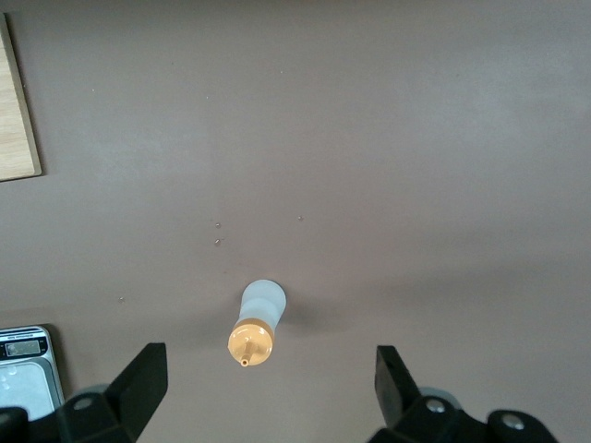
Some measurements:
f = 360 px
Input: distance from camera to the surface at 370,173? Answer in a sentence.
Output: The camera is 55.2cm from the surface at 370,173.
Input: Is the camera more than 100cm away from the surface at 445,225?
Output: no
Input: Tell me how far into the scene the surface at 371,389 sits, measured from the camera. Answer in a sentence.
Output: It's roughly 59.8cm from the lens.
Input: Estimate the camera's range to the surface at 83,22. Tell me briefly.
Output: 53.2cm from the camera.
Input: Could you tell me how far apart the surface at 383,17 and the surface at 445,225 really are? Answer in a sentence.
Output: The distance is about 32.6cm.
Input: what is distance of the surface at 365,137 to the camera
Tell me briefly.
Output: Estimated at 54.5cm.
